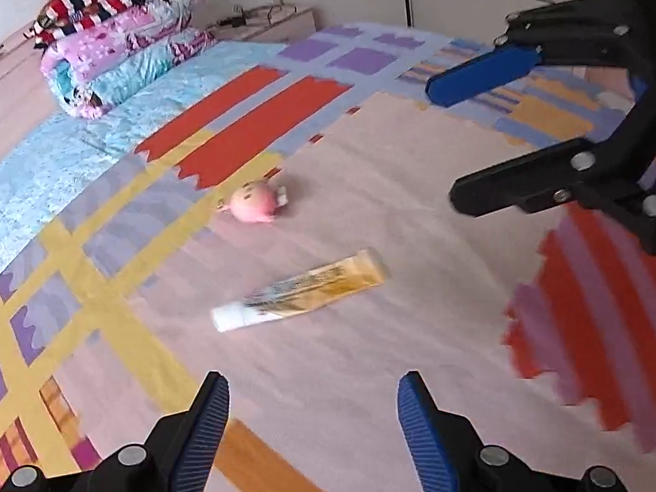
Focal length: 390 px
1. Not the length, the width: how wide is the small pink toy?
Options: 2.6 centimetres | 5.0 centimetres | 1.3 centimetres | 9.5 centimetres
2.6 centimetres
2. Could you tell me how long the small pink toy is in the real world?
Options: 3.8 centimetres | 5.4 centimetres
3.8 centimetres
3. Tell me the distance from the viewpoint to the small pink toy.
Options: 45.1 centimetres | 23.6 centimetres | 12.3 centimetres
23.6 centimetres
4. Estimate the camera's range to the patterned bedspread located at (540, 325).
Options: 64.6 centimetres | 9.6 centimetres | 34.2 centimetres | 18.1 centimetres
18.1 centimetres
